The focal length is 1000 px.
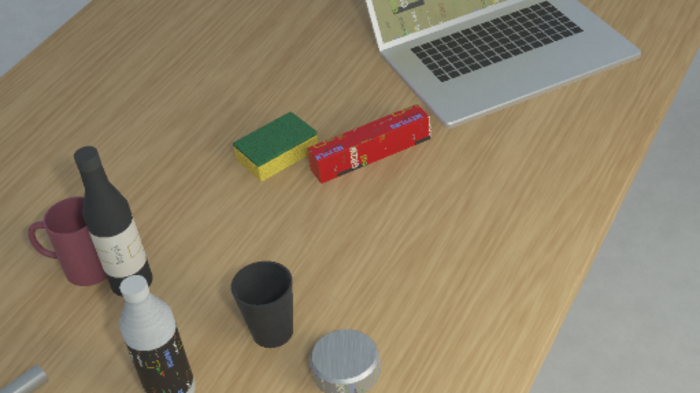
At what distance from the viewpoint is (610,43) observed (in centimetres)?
165.3

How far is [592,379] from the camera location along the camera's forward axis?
2190mm

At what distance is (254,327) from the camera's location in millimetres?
1231

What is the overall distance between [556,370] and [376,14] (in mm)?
962

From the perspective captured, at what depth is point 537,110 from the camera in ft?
5.129

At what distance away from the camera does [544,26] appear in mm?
1705

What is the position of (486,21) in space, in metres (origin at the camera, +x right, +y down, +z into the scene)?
(0.233, -0.298, 1.736)

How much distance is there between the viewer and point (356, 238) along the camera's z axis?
139.1 cm

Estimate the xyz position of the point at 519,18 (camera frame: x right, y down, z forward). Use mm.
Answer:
(287, -301, 1730)

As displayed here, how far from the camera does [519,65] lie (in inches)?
64.32

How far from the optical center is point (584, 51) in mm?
1644

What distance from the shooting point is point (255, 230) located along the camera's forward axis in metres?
1.423

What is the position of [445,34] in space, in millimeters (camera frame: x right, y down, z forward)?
(162, -273, 1718)
